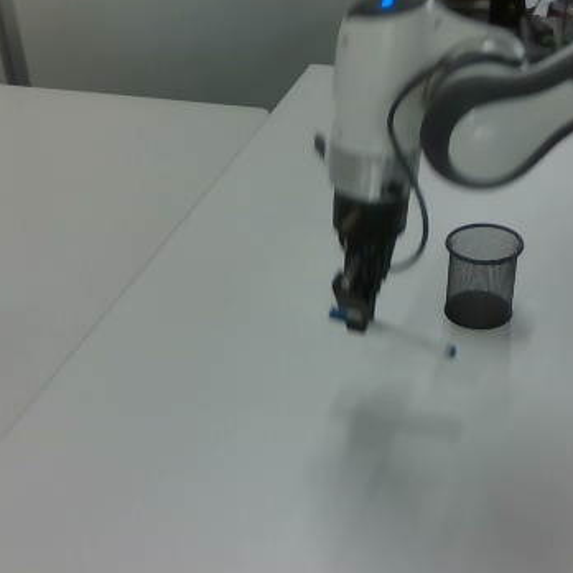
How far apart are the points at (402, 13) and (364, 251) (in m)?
0.238
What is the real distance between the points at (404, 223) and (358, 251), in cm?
5.3
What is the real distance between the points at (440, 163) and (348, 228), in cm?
16.3
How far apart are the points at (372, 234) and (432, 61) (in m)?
0.175
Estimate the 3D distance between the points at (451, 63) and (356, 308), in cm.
27.4
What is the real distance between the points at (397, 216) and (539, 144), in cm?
19.1
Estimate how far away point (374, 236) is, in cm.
97.6
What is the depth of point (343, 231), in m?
0.987
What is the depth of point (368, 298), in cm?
104.2
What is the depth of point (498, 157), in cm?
80.8
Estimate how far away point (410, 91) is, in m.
0.882
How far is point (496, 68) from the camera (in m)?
0.813
